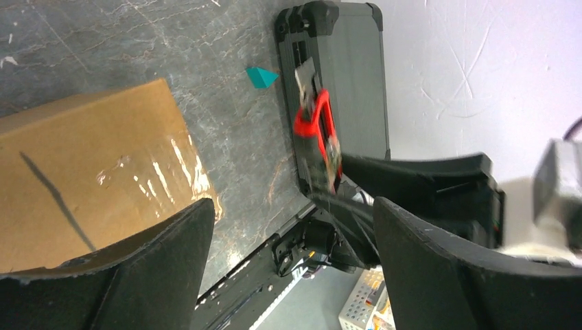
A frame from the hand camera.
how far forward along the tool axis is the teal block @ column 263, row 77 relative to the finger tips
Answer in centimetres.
30.3 centimetres along the approach axis.

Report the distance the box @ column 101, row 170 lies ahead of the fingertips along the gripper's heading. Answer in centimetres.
Roughly 2.3 centimetres.

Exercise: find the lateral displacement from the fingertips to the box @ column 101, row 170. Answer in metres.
Maybe 0.106 metres left.

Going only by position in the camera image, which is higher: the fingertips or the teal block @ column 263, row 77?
In the camera image, the teal block @ column 263, row 77 appears higher than the fingertips.

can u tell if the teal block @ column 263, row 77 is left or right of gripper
Left!

